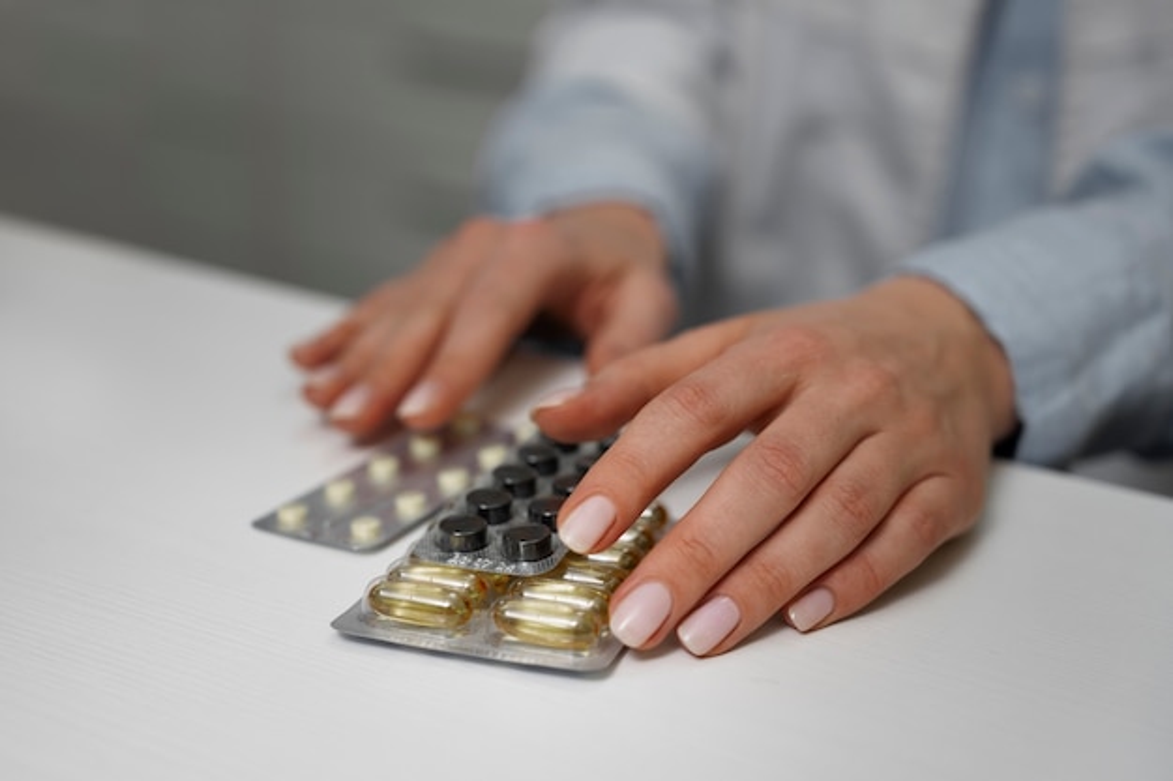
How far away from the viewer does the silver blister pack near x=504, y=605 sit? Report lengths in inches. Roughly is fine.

About 16 in.

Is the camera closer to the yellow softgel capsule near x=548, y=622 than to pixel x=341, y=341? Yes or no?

Yes.

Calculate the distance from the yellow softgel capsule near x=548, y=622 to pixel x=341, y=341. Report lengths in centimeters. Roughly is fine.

About 19 cm.

